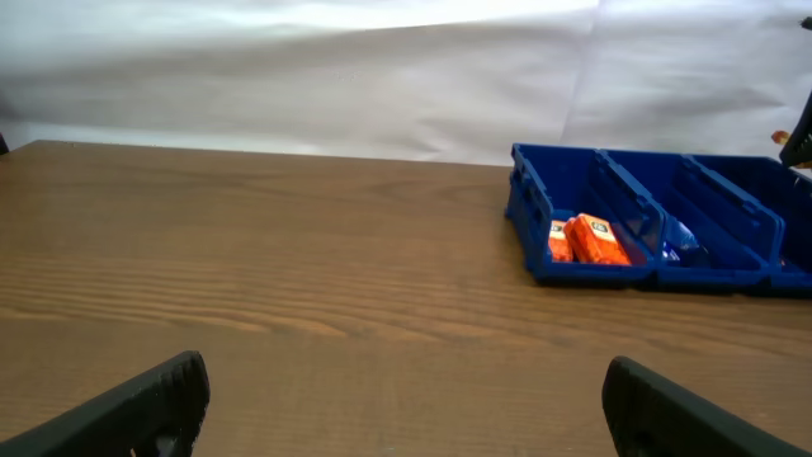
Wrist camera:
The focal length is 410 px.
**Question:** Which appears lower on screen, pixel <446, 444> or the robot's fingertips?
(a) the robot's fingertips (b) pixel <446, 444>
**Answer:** b

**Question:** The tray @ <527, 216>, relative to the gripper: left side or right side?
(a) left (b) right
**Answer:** b

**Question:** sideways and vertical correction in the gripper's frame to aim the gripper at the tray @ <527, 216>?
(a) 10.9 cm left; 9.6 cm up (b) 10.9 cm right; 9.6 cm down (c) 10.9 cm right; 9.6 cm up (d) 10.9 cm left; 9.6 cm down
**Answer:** b

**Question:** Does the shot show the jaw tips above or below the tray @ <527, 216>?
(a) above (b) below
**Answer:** b

